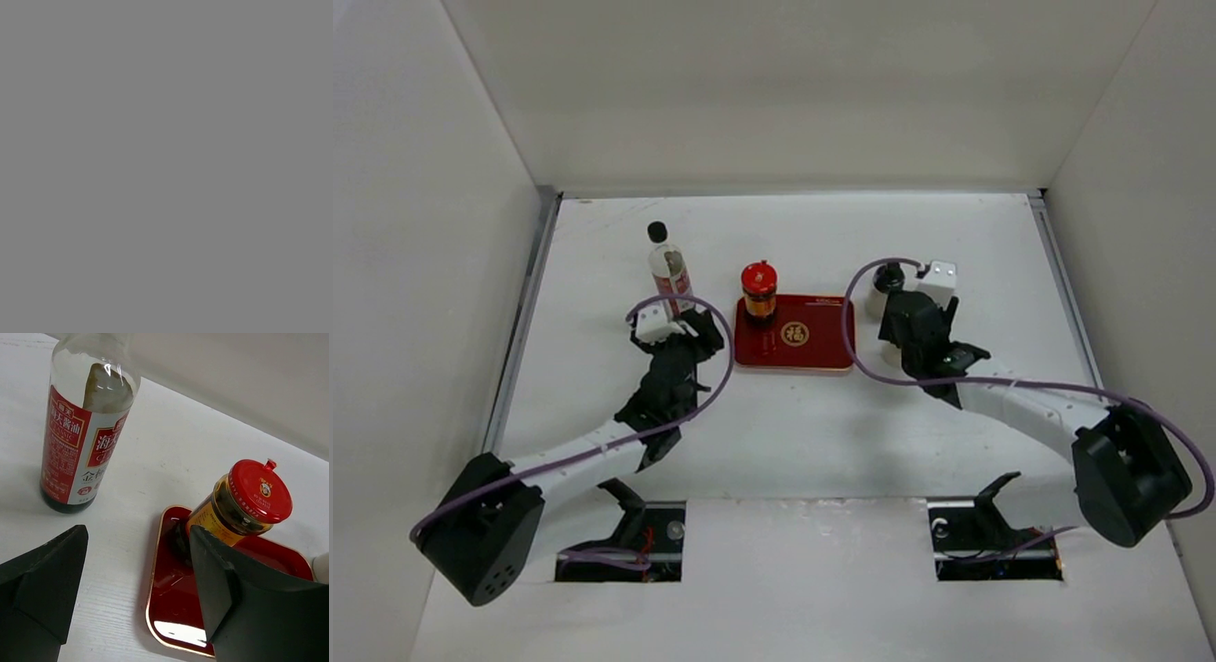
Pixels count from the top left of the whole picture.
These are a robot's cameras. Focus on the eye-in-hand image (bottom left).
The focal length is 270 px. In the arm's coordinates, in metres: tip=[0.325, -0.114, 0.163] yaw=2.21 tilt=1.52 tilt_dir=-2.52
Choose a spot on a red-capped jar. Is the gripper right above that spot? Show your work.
Red-capped jar: pixel (243, 504)
Spot straight below the gripper: (80, 602)
Error right in the image: about 0.099 m
Error up in the image: about 0.055 m
Image right, in the arm's axes = (cos(yaw), sin(yaw)) = (cos(2.21), sin(2.21)) = (-0.597, 0.803)
Image up, in the arm's axes = (-sin(yaw), cos(yaw)) = (-0.803, -0.597)
Move = error right * image right + error up * image up = 0.099 * (-0.597, 0.803) + 0.055 * (-0.803, -0.597) = (-0.103, 0.047) m
Goal = tip + move = (0.325, -0.114) + (-0.103, 0.047) = (0.222, -0.067) m
Length of the move = sqrt((-0.103)^2 + 0.047^2) = 0.113 m
Lined up (within 0.02 m)? 0.113 >= 0.02, so no
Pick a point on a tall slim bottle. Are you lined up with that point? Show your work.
Tall slim bottle: pixel (85, 436)
Spot straight below the gripper: (80, 602)
Error right in the image: about -0.036 m
Error up in the image: about 0.085 m
Image right, in the arm's axes = (cos(yaw), sin(yaw)) = (cos(2.21), sin(2.21)) = (-0.597, 0.803)
Image up, in the arm's axes = (-sin(yaw), cos(yaw)) = (-0.803, -0.597)
Move = error right * image right + error up * image up = -0.036 * (-0.597, 0.803) + 0.085 * (-0.803, -0.597) = (-0.047, -0.080) m
Goal = tip + move = (0.325, -0.114) + (-0.047, -0.080) = (0.278, -0.194) m
Length of the move = sqrt((-0.047)^2 + (-0.080)^2) = 0.093 m
Lined up (within 0.02 m)? 0.093 >= 0.02, so no
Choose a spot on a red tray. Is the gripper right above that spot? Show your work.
Red tray: pixel (168, 607)
Spot straight below the gripper: (80, 602)
Error right in the image: about 0.094 m
Error up in the image: about 0.005 m
Image right, in the arm's axes = (cos(yaw), sin(yaw)) = (cos(2.21), sin(2.21)) = (-0.597, 0.803)
Image up, in the arm's axes = (-sin(yaw), cos(yaw)) = (-0.803, -0.597)
Move = error right * image right + error up * image up = 0.094 * (-0.597, 0.803) + 0.005 * (-0.803, -0.597) = (-0.060, 0.072) m
Goal = tip + move = (0.325, -0.114) + (-0.060, 0.072) = (0.265, -0.042) m
Length of the move = sqrt((-0.060)^2 + 0.072^2) = 0.094 m
Lined up (within 0.02 m)? 0.094 >= 0.02, so no
